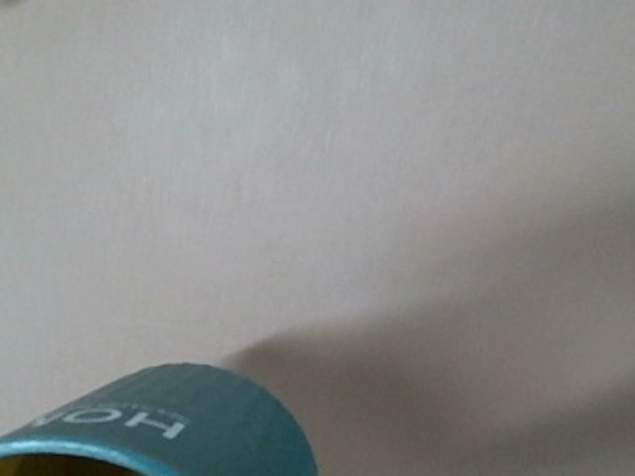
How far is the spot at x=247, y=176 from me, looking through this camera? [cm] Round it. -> about 26 centimetres
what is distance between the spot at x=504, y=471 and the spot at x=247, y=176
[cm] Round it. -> about 13 centimetres
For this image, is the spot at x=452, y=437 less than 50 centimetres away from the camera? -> yes
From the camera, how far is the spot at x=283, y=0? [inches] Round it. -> about 10 inches
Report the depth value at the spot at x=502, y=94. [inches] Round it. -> about 9 inches
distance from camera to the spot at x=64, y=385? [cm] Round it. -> about 29 centimetres
